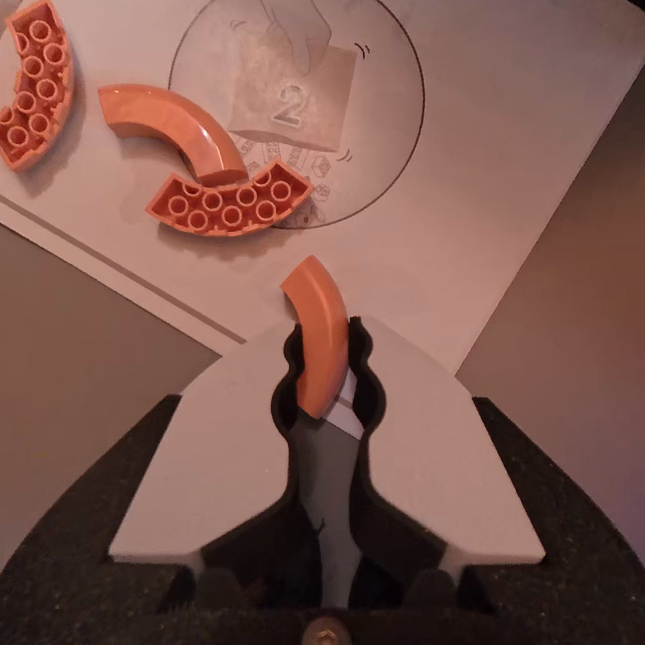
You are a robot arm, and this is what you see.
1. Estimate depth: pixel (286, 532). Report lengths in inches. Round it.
3 in
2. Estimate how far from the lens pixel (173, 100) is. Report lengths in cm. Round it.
15 cm
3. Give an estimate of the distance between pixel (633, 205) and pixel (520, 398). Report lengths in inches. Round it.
3 in
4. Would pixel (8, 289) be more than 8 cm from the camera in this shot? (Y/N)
Y
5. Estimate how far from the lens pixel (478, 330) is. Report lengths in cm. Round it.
15 cm
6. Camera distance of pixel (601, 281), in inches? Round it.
6 in
